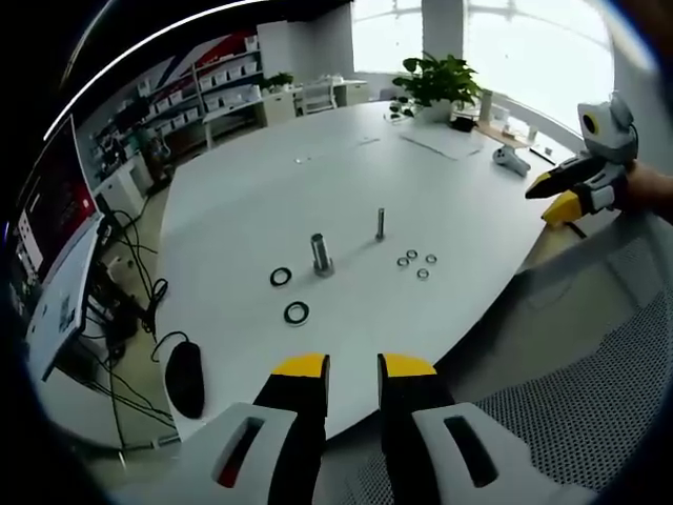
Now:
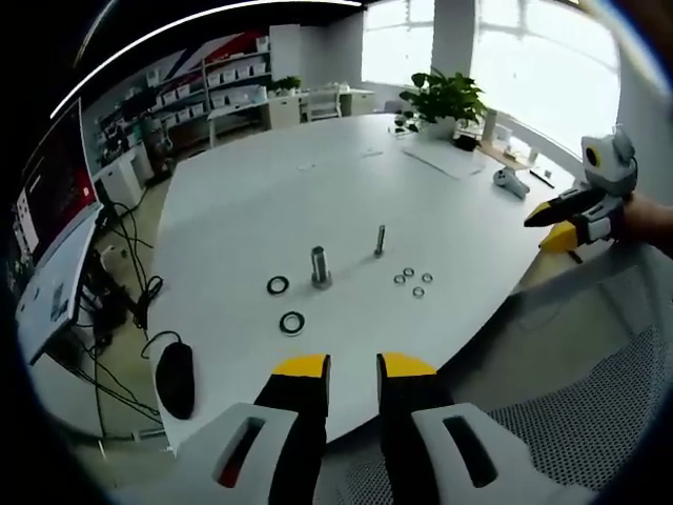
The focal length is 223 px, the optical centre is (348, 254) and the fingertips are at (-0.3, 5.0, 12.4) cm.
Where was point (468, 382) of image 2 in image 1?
[479, 363]
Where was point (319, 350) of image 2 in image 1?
[319, 348]
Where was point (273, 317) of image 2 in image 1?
[278, 308]
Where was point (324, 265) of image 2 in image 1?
[325, 252]
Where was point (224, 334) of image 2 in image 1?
[230, 330]
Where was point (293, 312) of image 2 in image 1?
[297, 302]
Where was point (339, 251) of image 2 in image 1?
[339, 239]
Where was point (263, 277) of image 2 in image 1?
[265, 270]
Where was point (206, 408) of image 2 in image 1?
[216, 406]
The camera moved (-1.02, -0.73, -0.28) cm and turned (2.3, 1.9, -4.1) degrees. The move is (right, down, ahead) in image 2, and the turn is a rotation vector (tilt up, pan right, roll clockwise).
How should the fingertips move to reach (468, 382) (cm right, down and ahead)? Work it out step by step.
Same point in image 1: (479, 363)
Lens distortion: too large to triangulate
Depth ~ 23.2 cm
Right of the camera ~ 16.2 cm
Down from the camera ~ 17.3 cm
Offset = (right, down, depth) - fingertips = (16.2, 17.3, 23.2) - (-0.3, 5.0, 12.4) = (16.5, 12.3, 10.8) cm
If I closed now, would that point be between the fingertips? no
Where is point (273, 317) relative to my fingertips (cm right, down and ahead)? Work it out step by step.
Same point in image 1: (278, 308)
Lens distortion: small
Corrected for the turn = (278, 308) rotated by (-2.3, -1.9, 4.1) degrees = (265, 313)
Parallax in x = 265 - 273 = -8 px, too small to triangulate
Depth ~ 30.0 cm
Right of the camera ~ -10.8 cm
Down from the camera ~ 9.0 cm
Offset = (right, down, depth) - fingertips = (-10.8, 9.0, 30.0) - (-0.3, 5.0, 12.4) = (-10.5, 4.0, 17.6) cm
If I closed now, would that point be between the fingertips? no
